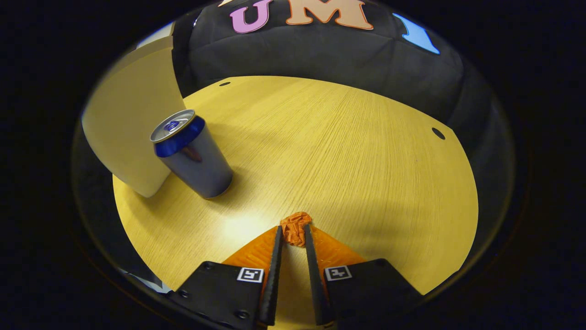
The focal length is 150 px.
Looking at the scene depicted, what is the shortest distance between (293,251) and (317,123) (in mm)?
218

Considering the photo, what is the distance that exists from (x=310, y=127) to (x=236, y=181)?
0.491 feet

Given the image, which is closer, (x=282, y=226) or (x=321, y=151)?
(x=282, y=226)

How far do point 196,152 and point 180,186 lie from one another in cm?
10.8

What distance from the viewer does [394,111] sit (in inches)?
11.33

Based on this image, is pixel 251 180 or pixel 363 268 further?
pixel 251 180

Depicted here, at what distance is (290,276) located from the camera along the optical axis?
4.17 inches

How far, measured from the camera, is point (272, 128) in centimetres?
23.3

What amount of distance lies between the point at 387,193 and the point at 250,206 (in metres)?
0.155

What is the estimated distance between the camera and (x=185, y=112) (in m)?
0.098

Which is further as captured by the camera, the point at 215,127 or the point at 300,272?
the point at 215,127

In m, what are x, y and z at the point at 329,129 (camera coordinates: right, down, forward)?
(0.066, -0.092, 0.225)

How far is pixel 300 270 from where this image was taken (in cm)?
10.9

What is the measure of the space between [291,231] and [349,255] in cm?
5.9

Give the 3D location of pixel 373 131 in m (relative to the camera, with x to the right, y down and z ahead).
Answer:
(0.148, -0.095, 0.222)

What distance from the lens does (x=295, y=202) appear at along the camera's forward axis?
151mm

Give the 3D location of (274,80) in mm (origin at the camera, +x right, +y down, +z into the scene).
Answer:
(-52, -412, 444)

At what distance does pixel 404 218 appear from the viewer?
127 mm

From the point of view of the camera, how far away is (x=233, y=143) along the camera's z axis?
216 millimetres

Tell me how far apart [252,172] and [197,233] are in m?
0.105

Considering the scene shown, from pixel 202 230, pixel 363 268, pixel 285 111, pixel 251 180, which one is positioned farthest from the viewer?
pixel 285 111

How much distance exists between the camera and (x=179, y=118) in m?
0.094

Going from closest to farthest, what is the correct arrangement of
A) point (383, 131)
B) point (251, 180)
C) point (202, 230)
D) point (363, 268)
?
point (363, 268) → point (202, 230) → point (251, 180) → point (383, 131)
